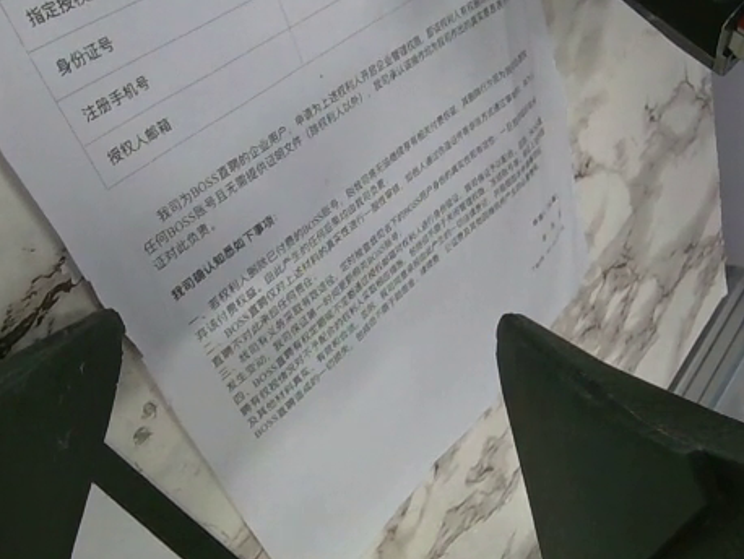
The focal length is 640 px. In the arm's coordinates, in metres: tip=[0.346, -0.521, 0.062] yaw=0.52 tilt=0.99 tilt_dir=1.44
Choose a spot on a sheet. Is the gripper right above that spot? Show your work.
Sheet: at (260, 70)
Where the gripper would land: (219, 301)
Error right in the picture: about 0.013 m
Error up in the picture: about 0.063 m
Picture right, in the arm's axes = (cos(yaw), sin(yaw)) = (cos(0.52), sin(0.52)) = (0.868, 0.497)
Picture up, in the arm's axes = (-sin(yaw), cos(yaw)) = (-0.497, 0.868)
Move = error right * picture right + error up * picture up = 0.013 * (0.868, 0.497) + 0.063 * (-0.497, 0.868) = (-0.020, 0.061) m
Goal = tip + move = (0.346, -0.521) + (-0.020, 0.061) = (0.326, -0.460) m
Distance to move = sqrt((-0.020)^2 + 0.061^2) = 0.064 m
Lined up (within 0.02 m)? 0.064 >= 0.02, so no
